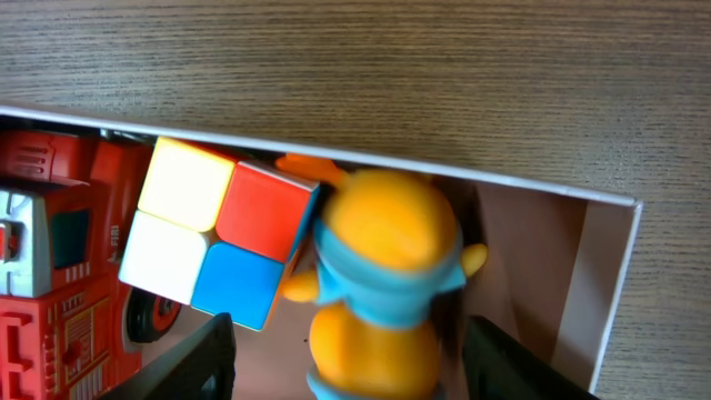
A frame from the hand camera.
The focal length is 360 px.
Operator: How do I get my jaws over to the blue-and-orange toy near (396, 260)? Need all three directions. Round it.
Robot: The three-part move needed to put the fingertips on the blue-and-orange toy near (396, 260) is 1 cm to the right, 1 cm up and 2 cm forward.
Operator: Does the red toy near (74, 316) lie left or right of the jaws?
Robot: From the hand's current position, the red toy near (74, 316) is to the left.
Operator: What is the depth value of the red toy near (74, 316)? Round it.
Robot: The z-distance from the camera to the red toy near (74, 316) is 11 cm.
